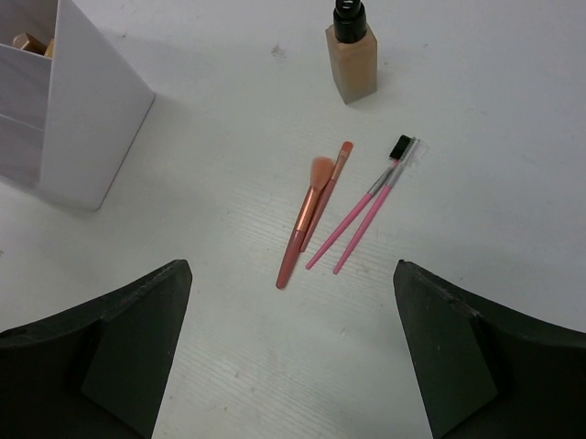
**Question:** Taking max over x of the image's centre point and the white organizer box located at (74, 109), which would be picked, the object or the centre?
**Answer:** The centre.

**Question:** If I push the white organizer box located at (74, 109) from its right side, will it move toward the centre or away from the centre of the photo?
**Answer:** Away from the centre.

